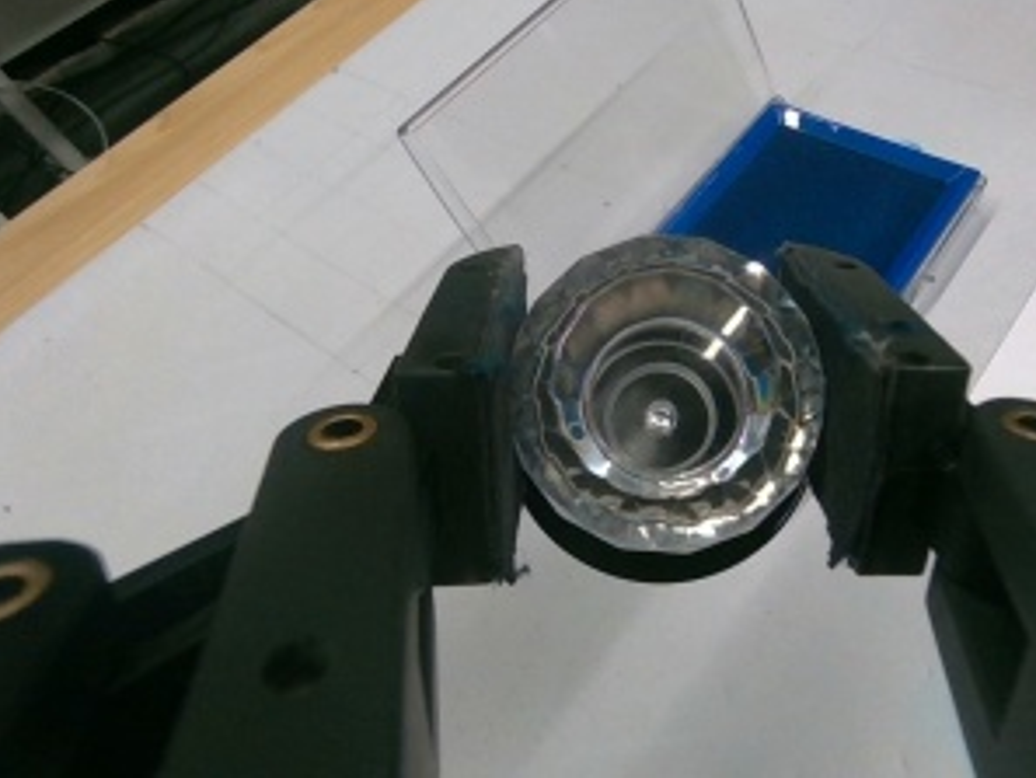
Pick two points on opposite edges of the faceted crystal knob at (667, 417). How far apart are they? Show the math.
Real size ≈ 3.8 cm
Endpoints: (667, 238), (667, 552)
Size in the image = 552 - 238 = 314 px
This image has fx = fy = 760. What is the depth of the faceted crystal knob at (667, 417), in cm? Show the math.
Distance from the camera = focal length · real size / size in the image = 760 · 3.8 / 314 = 9.2 cm
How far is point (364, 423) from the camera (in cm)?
7.9
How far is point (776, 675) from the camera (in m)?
0.199
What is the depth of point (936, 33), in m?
0.329
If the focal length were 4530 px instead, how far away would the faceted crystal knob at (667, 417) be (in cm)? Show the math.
Distance from the camera = focal length · real size / size in the image = 4530 · 3.8 / 314 = 54.8 cm
